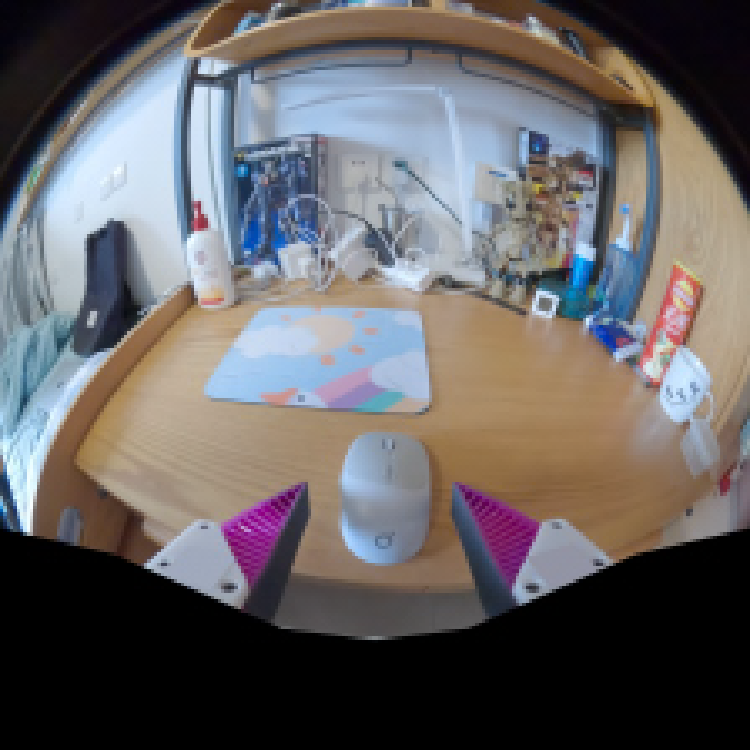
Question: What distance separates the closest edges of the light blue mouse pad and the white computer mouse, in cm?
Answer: 5.5 centimeters.

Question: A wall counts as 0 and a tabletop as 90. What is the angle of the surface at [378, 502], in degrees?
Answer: 78 deg.

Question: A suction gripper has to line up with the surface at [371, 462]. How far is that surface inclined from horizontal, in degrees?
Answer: 11 deg.

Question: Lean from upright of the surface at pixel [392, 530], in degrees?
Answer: 50 deg.

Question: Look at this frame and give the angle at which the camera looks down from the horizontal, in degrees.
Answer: 40 deg.

